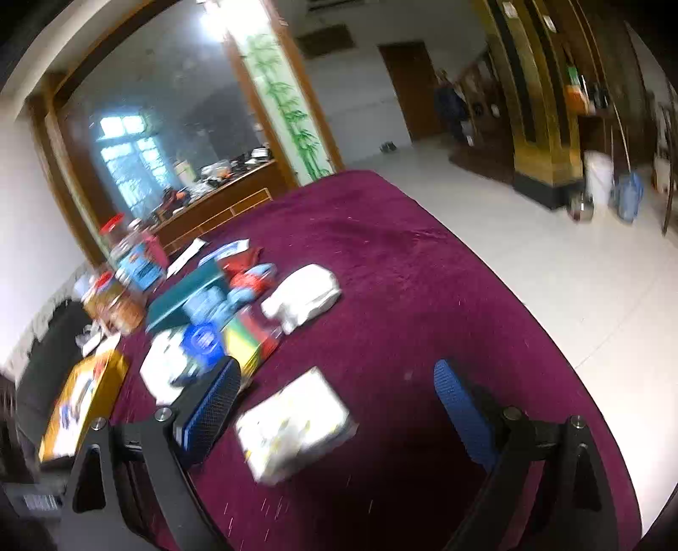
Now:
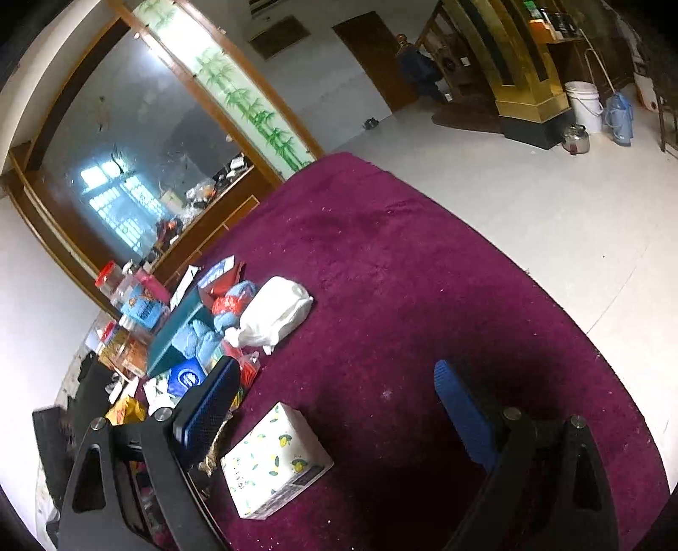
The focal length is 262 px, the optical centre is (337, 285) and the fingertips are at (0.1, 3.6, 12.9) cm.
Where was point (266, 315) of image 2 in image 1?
[301, 295]
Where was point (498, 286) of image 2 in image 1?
[504, 308]
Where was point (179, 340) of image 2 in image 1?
[192, 304]
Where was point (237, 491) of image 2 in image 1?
[254, 451]
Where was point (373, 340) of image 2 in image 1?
[397, 335]
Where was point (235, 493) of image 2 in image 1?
[250, 455]
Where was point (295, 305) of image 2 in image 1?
[328, 292]
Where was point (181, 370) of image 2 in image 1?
[197, 331]
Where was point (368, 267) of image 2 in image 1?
[394, 276]
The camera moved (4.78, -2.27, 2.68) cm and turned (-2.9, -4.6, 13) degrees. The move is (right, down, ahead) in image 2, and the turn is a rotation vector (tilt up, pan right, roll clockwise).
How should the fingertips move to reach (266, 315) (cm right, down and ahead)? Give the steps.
Same point in image 1: (301, 295)
Lens distortion: small
With the camera's turn undone = (301, 295) rotated by (2.9, 4.6, -13) degrees = (324, 287)
Shift in x = 324 - 266 = 58 px
Pixels from centre = 324 - 337 = -13 px
Depth = (focal length · move right - pixels from centre · move ahead) / shift = (262 · 4.78 - (-13) · 2.68) / 58 = (1252.36 - (-34.84)) / 58 = 1287.2 / 58 = 22.2 cm
Right of the camera ≈ -6.2 cm
Down from the camera ≈ 2.6 cm
Offset = (right, down, depth) - fingertips = (-6.2, 2.6, 22.2) - (0.1, 3.6, 12.9) = (-6.3, -1.0, 9.3) cm
Is that point where the fingertips would close? no
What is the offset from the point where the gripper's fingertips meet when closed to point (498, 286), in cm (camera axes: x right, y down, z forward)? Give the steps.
Same point in image 1: (504, 308)
Lens distortion: too large to triangulate
Estimated depth ≈ 14.3 cm
Right of the camera ≈ 10.1 cm
Down from the camera ≈ 0.1 cm
Offset = (right, down, depth) - fingertips = (10.1, 0.1, 14.3) - (0.1, 3.6, 12.9) = (10.0, -3.5, 1.4) cm
Is that point where the fingertips would close? no
